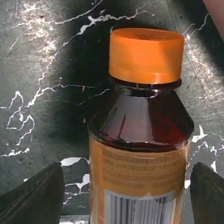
> What is the distance between the camera and the amber bottle @ <139, 131> in mm? Tell me briefly.
About 118 millimetres.
> how far away is pixel <88, 50> from the camera in this shot
Answer in mm. Tell me briefly.
Looks like 153 millimetres.
> How far off is pixel <203, 92> from the amber bottle @ <139, 131> in mm? Tell me briefly.
Close to 56 millimetres.
> What's the straight distance from pixel <20, 21> over to pixel <210, 64> in mm? Tell me briefly.
Around 89 millimetres.
> Estimate the camera's range to pixel <20, 21>. Answer in mm. Tell me briefly.
The camera is 149 millimetres from pixel <20, 21>.
> Need to know the nearer one: pixel <207, 163> or pixel <27, 32>. Tell me briefly.
Pixel <27, 32> is nearer the lens.
